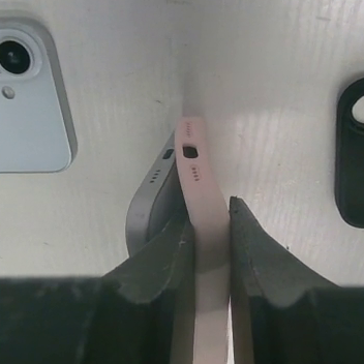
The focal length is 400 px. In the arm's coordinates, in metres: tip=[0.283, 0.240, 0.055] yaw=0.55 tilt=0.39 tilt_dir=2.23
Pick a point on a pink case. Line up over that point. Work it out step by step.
Pink case: at (197, 206)
Where the gripper would land: (213, 206)
Gap right in the picture ~ -0.003 m
Gap up in the picture ~ 0.017 m
Picture right, in the arm's axes = (cos(yaw), sin(yaw)) = (cos(0.55), sin(0.55)) = (0.853, 0.523)
Picture up, in the arm's axes = (-sin(yaw), cos(yaw)) = (-0.523, 0.853)
Move = gap right * picture right + gap up * picture up = -0.003 * (0.853, 0.523) + 0.017 * (-0.523, 0.853) = (-0.011, 0.013) m
Goal = tip + move = (0.283, 0.240) + (-0.011, 0.013) = (0.272, 0.253) m
Length of the move = sqrt((-0.011)**2 + 0.013**2) = 0.017 m
Lined up before moving (within 0.02 m)? 0.017 < 0.02, so yes
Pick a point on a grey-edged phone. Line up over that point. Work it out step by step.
Grey-edged phone: at (151, 202)
Where the gripper would land: (213, 206)
Gap right in the picture ~ -0.019 m
Gap up in the picture ~ 0.013 m
Picture right, in the arm's axes = (cos(yaw), sin(yaw)) = (cos(0.55), sin(0.55)) = (0.853, 0.523)
Picture up, in the arm's axes = (-sin(yaw), cos(yaw)) = (-0.523, 0.853)
Move = gap right * picture right + gap up * picture up = -0.019 * (0.853, 0.523) + 0.013 * (-0.523, 0.853) = (-0.023, 0.001) m
Goal = tip + move = (0.283, 0.240) + (-0.023, 0.001) = (0.260, 0.241) m
Length of the move = sqrt((-0.023)**2 + 0.001**2) = 0.023 m
Lined up before moving (within 0.02 m)? 0.023 >= 0.02, so no
